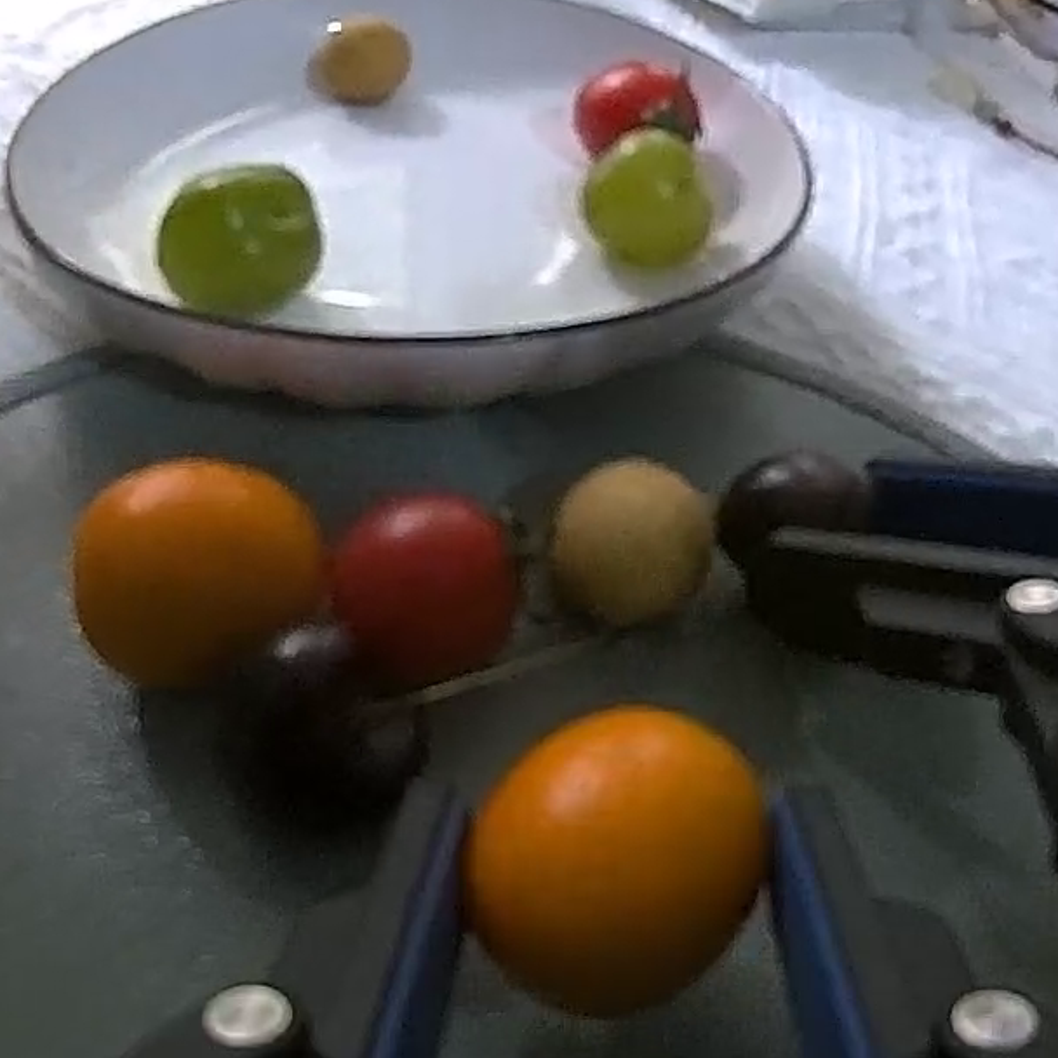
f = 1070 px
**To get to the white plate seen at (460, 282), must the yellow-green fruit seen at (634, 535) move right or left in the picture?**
left

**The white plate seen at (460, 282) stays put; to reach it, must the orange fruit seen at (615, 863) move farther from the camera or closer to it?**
farther

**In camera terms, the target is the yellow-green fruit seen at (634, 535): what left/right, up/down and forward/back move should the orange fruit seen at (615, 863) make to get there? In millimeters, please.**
right 3mm; up 34mm; forward 53mm

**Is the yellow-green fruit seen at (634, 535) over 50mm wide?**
no

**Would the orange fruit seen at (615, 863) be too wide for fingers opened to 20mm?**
yes

